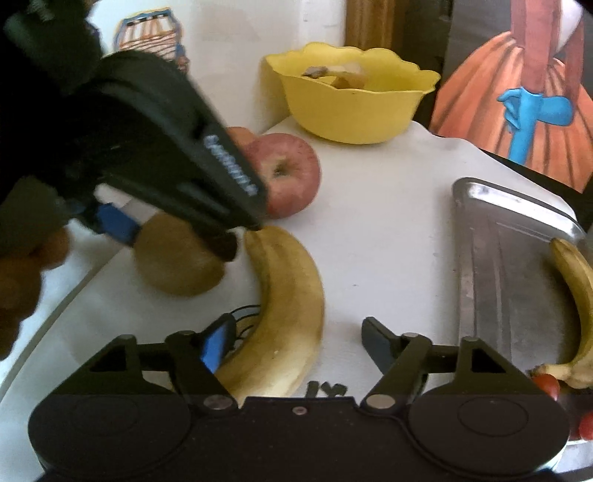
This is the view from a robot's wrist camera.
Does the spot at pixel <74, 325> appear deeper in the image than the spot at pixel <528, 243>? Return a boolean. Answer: false
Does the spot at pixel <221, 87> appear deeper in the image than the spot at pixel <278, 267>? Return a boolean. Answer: true
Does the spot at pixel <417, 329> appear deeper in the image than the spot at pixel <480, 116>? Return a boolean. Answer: false
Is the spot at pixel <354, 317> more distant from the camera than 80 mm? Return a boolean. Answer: true
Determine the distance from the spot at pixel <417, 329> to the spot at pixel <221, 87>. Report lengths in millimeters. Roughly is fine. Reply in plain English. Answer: 299 mm or so.
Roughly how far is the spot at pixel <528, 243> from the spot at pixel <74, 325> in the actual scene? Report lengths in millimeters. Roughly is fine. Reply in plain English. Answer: roughly 423 mm
